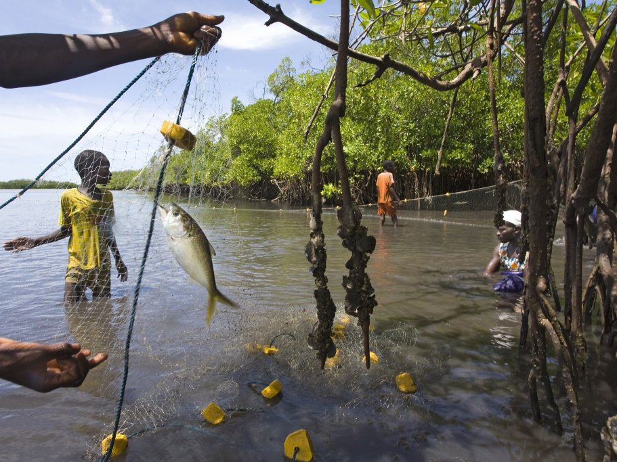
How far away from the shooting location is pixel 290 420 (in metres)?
3.16

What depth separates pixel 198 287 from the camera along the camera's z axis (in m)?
6.50

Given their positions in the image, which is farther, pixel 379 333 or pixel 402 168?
pixel 402 168

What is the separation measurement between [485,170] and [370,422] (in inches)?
693

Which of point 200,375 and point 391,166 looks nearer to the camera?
point 200,375

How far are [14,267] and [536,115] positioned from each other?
5405 mm

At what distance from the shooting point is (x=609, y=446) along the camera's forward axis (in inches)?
94.2

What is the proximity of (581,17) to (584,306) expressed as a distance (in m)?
3.16

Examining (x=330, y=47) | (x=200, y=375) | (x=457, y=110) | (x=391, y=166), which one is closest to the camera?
(x=330, y=47)

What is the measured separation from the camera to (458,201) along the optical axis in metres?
15.9

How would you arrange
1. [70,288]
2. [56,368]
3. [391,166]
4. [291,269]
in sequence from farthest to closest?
[391,166] > [291,269] > [70,288] > [56,368]

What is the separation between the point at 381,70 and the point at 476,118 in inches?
676

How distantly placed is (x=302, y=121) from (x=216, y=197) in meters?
17.8

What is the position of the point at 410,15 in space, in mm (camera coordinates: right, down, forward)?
(1293, -2754, 5547)

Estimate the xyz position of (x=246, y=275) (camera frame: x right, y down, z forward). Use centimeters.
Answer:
(-110, 80, 771)

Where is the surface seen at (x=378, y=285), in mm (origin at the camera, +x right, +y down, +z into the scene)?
(1095, 855, 6765)

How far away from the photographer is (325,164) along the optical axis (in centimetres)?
2061

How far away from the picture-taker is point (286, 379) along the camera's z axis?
3759mm

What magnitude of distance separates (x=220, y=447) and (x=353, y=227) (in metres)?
1.92

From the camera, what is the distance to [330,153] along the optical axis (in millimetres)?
20025

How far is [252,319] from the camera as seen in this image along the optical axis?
17.0 feet

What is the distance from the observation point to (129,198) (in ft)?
10.2

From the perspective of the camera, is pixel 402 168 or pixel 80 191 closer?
pixel 80 191
